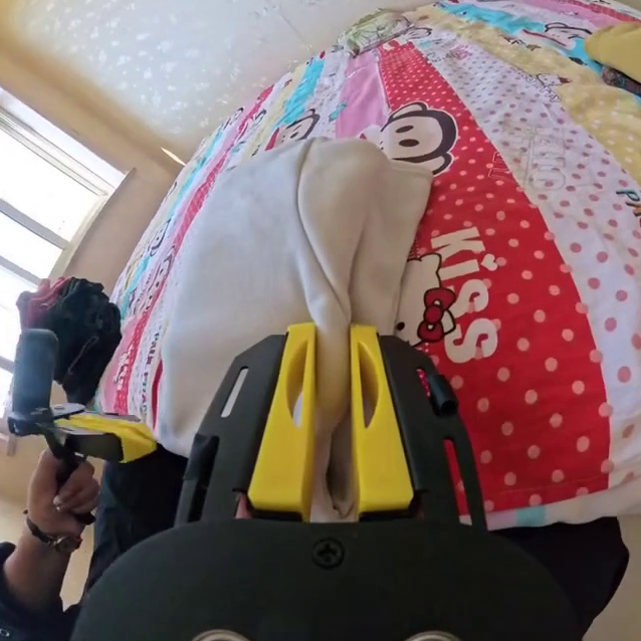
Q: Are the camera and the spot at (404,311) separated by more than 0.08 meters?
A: yes
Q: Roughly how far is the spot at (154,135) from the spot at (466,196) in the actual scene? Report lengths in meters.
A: 2.162
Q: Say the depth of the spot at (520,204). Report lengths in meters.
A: 0.178
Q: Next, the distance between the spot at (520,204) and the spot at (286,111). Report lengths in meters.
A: 0.806
